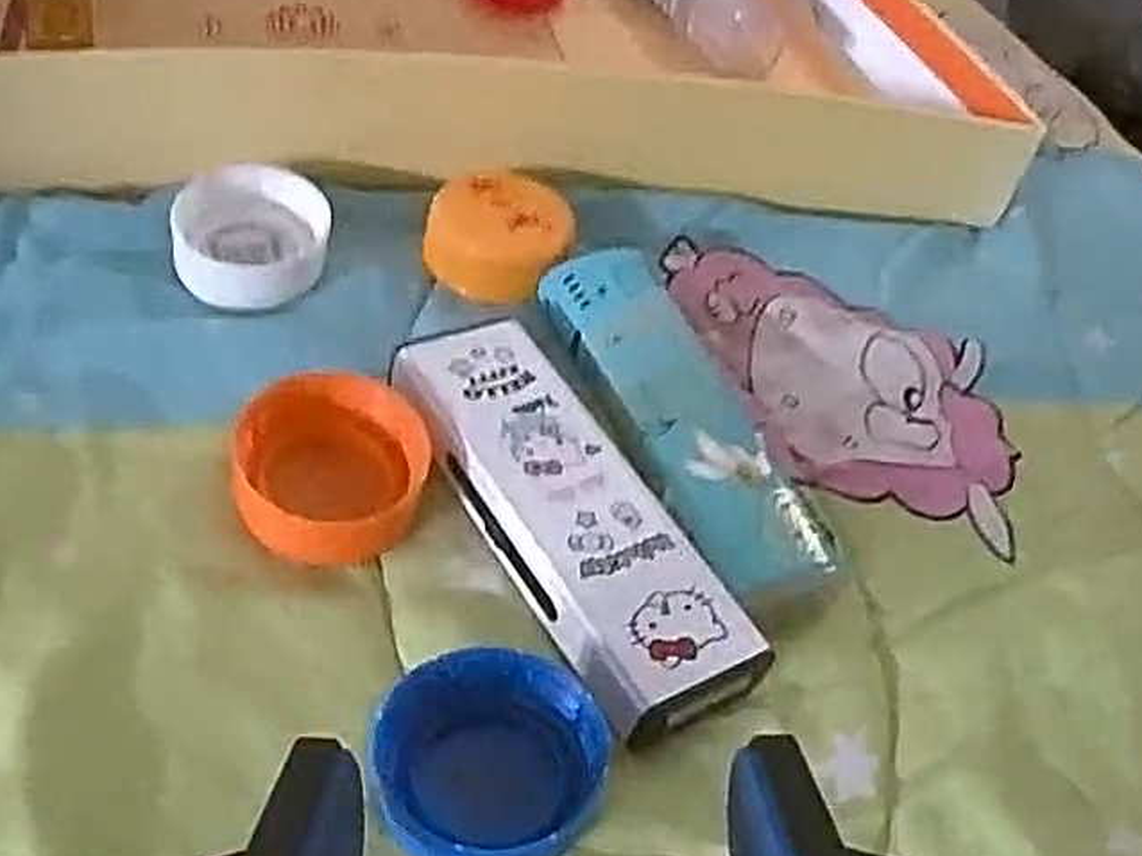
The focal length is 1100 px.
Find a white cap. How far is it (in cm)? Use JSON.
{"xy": [249, 239], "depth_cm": 20.4}
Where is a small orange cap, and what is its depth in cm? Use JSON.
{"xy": [500, 235], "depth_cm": 20.7}
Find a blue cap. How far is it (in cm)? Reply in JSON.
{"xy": [491, 763], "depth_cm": 14.4}
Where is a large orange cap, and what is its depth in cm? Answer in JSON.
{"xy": [330, 468], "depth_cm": 17.0}
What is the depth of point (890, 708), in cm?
16.6
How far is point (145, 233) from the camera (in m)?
0.200
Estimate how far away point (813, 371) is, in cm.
21.6
